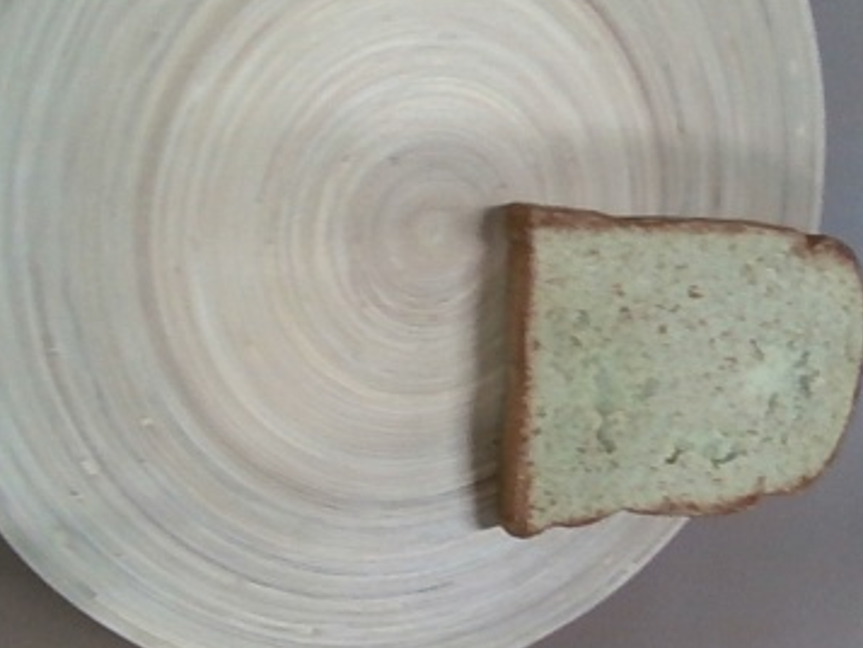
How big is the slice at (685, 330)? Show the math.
Real span ≈ 10.8 cm
Endpoints: (679, 517), (689, 222)
Apparent span = √((689 − 679)² + (517 − 222)²) = 295 px
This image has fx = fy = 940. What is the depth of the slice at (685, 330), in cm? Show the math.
Depth = focal length × real span / apparent span = 940 × 10.8 / 295 = 34.4 cm
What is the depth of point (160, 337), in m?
0.263
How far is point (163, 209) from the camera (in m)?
0.253
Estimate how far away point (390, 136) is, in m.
0.287
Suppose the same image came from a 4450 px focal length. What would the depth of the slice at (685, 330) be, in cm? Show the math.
Depth = focal length × real span / apparent span = 4450 × 10.8 / 295 = 162.9 cm
